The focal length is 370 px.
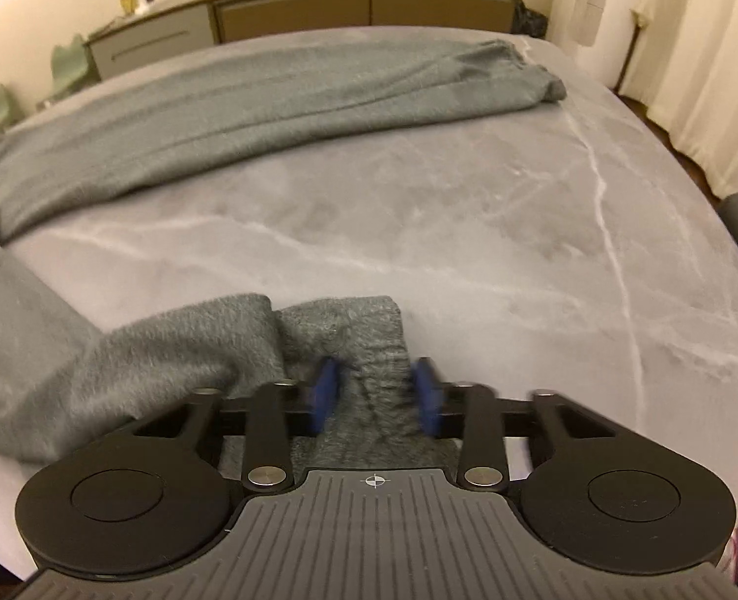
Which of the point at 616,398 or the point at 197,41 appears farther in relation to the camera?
the point at 197,41

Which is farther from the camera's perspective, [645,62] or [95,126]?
[645,62]

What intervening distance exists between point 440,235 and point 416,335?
0.205ft

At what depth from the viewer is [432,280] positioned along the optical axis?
0.18 m

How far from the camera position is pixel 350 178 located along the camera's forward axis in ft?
0.74

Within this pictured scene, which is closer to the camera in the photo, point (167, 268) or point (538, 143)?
point (167, 268)

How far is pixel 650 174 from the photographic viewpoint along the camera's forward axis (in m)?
0.25

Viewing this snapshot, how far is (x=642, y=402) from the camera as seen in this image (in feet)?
0.47

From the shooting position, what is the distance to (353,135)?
0.26 meters

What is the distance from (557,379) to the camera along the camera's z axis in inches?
6.11

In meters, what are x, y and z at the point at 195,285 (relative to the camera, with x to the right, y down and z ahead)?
(-0.092, -0.007, 0.181)

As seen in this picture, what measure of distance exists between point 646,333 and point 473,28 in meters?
1.39

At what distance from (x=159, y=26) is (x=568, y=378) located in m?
1.66

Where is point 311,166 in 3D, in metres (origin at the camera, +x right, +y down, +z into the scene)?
(-0.039, -0.089, 0.234)

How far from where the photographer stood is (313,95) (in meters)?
0.30

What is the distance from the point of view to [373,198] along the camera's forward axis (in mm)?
215

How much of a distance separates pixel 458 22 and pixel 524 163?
125.5 centimetres
